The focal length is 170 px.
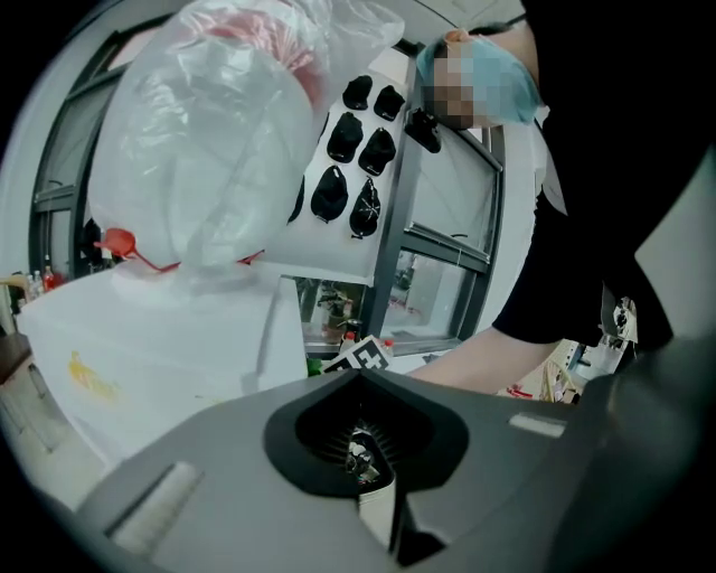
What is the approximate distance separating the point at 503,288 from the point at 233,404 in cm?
141.9

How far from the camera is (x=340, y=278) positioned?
0.784 meters

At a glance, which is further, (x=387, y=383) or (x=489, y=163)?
(x=489, y=163)

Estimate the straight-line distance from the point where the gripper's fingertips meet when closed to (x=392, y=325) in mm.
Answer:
906

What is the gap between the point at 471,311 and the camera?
1.163 meters

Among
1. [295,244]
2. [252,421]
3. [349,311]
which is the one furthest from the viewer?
[349,311]

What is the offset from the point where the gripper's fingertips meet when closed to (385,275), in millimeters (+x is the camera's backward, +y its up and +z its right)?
(-641, 99, 116)

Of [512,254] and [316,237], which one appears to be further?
[512,254]

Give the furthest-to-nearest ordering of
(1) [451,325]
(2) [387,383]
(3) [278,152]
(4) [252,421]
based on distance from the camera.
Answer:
(1) [451,325] > (3) [278,152] > (2) [387,383] > (4) [252,421]

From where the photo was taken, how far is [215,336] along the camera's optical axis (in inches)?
3.22

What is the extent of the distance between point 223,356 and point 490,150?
1.884 meters

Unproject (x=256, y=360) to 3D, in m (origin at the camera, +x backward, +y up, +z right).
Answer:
(-0.079, -0.041, -0.054)

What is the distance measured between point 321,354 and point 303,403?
2.540 feet

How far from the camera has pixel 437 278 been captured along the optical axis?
1031 mm

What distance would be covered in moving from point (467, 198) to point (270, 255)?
115.7cm

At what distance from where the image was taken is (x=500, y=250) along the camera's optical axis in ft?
3.322

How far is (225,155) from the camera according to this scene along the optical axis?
0.258ft

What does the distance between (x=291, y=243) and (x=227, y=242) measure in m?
0.593

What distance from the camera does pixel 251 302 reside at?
13.7 centimetres

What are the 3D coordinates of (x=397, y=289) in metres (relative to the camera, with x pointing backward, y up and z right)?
(-0.926, -0.018, 0.223)

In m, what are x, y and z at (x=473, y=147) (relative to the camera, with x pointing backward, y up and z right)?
(-0.823, 0.954, 0.795)

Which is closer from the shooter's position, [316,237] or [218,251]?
[218,251]

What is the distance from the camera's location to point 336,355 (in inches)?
31.54

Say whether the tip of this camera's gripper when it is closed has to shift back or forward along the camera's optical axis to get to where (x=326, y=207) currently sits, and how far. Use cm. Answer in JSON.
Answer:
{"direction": "forward", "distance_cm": 53.5}

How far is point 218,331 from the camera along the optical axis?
86 millimetres

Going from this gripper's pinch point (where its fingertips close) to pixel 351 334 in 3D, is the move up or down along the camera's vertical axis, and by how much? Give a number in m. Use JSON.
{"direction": "down", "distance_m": 0.147}

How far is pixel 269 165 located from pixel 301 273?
25.13 inches
